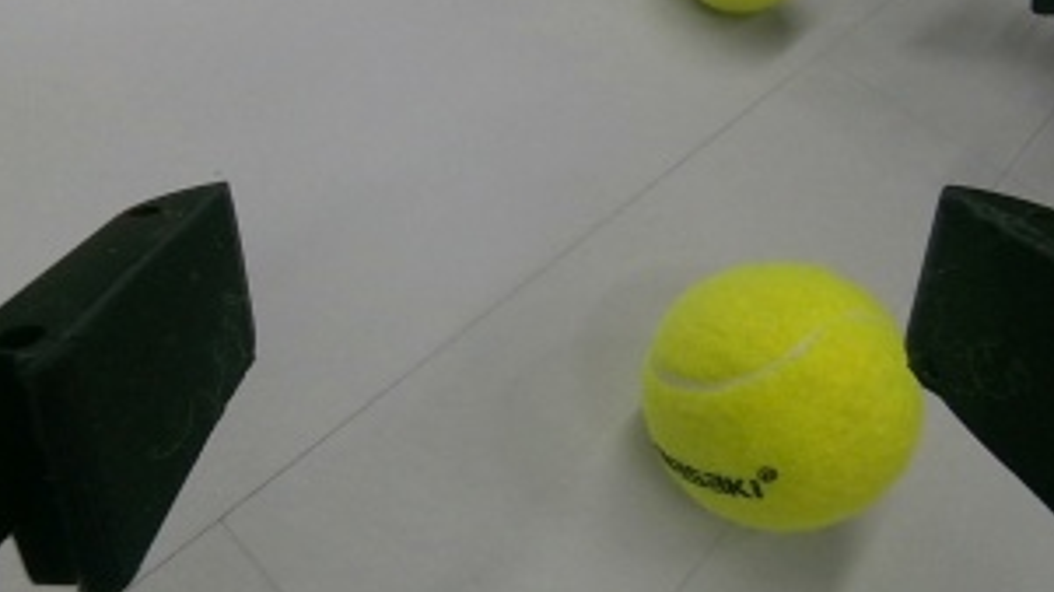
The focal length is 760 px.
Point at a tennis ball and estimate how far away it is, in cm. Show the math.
Pixel: (782, 401)
Opposite edges: (735, 271), (824, 522)
Size in pixels = √((824 − 735)² + (522 − 271)²) = 266 px
Real size ≈ 6.1 cm
Distance from the camera = focal length × real size ÷ size in pixels = 760 × 6.1 ÷ 266 = 17.4 cm
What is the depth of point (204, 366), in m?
0.085
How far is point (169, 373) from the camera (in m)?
0.079
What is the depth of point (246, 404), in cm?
20.1
